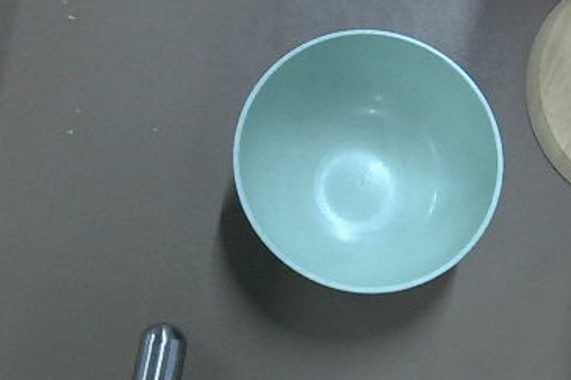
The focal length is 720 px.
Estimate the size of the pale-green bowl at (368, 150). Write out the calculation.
Real size ≈ 13.3 cm
Opposite edges: (233, 161), (501, 161)
Size in the image = 501 - 233 = 268 px
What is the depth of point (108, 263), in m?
0.395
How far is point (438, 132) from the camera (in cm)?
38.9
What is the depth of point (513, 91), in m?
0.426
